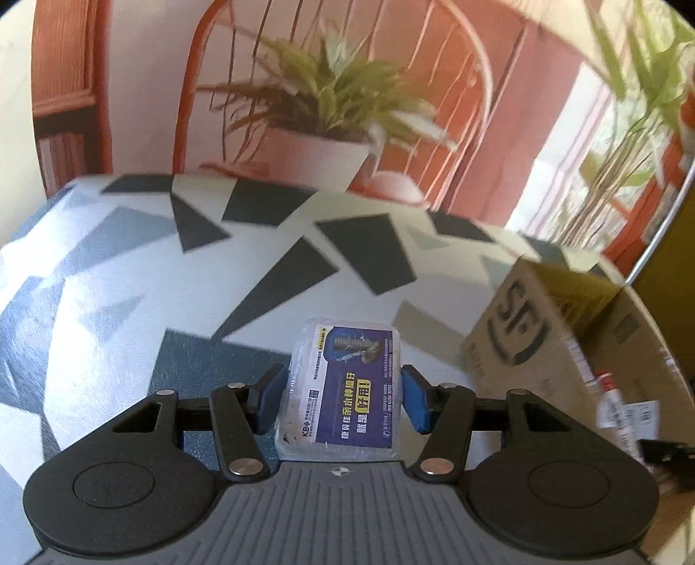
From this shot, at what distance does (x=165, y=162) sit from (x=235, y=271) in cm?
25.7

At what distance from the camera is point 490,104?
336 mm

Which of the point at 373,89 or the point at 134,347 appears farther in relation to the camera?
the point at 373,89

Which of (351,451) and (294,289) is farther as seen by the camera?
(294,289)

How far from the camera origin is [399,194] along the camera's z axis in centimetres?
43.8

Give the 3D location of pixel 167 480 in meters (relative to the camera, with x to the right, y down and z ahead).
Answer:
(-0.035, 0.037, 0.050)

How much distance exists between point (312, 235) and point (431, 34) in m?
0.280

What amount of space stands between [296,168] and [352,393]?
1.175 feet

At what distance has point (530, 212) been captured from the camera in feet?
1.494

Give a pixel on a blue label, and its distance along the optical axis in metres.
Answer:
(352,383), 0.121 metres

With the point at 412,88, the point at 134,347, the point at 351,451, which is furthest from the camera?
the point at 412,88

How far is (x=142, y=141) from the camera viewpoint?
0.354 m

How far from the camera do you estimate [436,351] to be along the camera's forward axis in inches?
9.73

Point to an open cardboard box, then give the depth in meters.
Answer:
(534, 348), 0.163 meters

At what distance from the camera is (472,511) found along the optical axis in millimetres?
45

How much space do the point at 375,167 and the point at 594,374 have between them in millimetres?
357

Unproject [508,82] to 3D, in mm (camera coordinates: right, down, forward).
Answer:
(213, -268, 310)

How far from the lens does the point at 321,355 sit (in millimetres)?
129

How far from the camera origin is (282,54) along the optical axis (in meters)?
0.299
